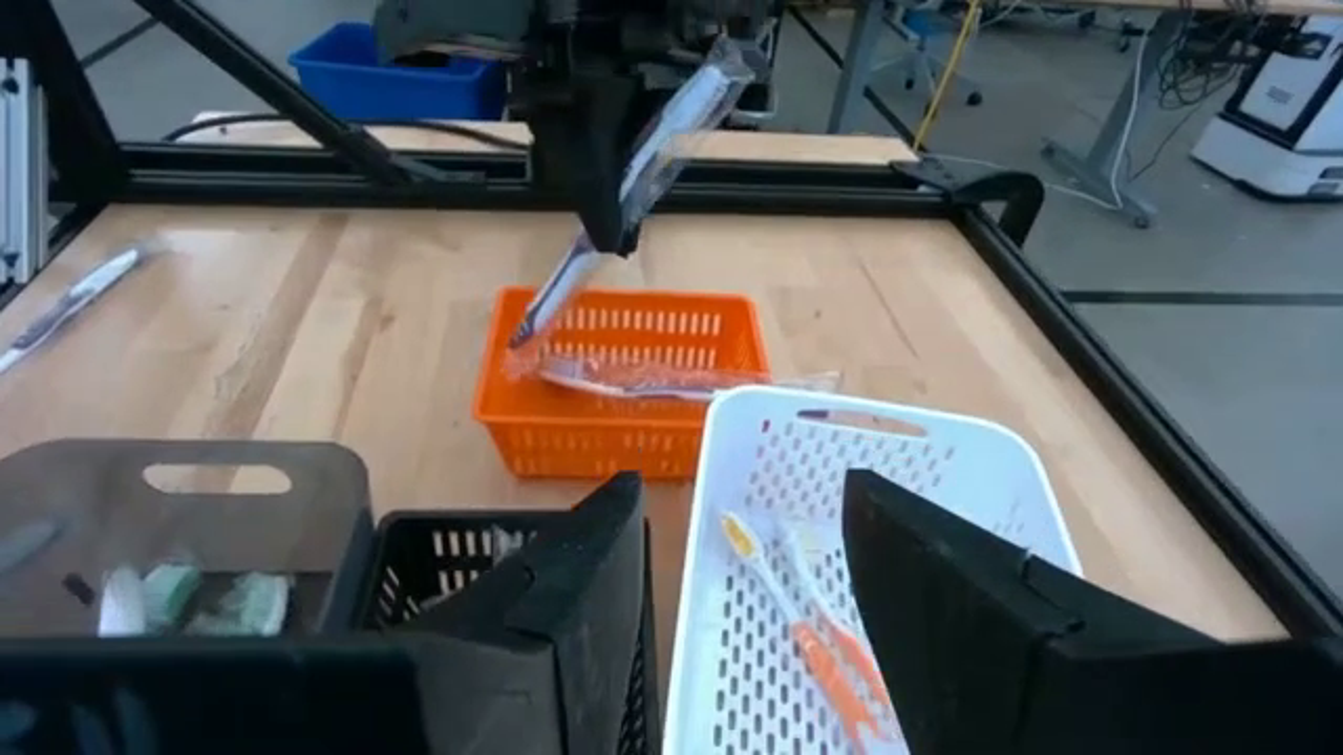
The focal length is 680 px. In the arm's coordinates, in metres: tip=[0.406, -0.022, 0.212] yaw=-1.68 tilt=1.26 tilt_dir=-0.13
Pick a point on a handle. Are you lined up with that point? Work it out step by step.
Handle: pixel (823, 667)
Spot straight below the gripper: below the image
Offset right in the image ≈ 0.068 m
Offset up in the image ≈ 0.082 m
Image right, in the arm's axes = (cos(yaw), sin(yaw)) = (cos(-1.68), sin(-1.68)) = (-0.109, -0.994)
Image up, in the arm's axes = (-sin(yaw), cos(yaw)) = (0.994, -0.109)
Move = offset right · image right + offset up · image up = 0.068 · (-0.109, -0.994) + 0.082 · (0.994, -0.109) = (0.074, -0.077) m
Goal = tip + move = (0.406, -0.022) + (0.074, -0.077) = (0.480, -0.099) m
Distance to move = √(0.074² + (-0.077)²) = 0.107 m
Lined up (within 0.02 m)? 0.107 ≥ 0.02, so no
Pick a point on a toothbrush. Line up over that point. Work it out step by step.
Toothbrush: pixel (861, 724)
Spot straight below the gripper: below the image
Offset right in the image ≈ 0.081 m
Offset up in the image ≈ 0.059 m
Image right, in the arm's axes = (cos(yaw), sin(yaw)) = (cos(-1.68), sin(-1.68)) = (-0.109, -0.994)
Image up, in the arm's axes = (-sin(yaw), cos(yaw)) = (0.994, -0.109)
Move = offset right · image right + offset up · image up = 0.081 · (-0.109, -0.994) + 0.059 · (0.994, -0.109) = (0.050, -0.087) m
Goal = tip + move = (0.406, -0.022) + (0.050, -0.087) = (0.456, -0.109) m
Distance to move = √(0.050² + (-0.087)²) = 0.100 m
Already lined up (within 0.02 m)? 0.100 ≥ 0.02, so no
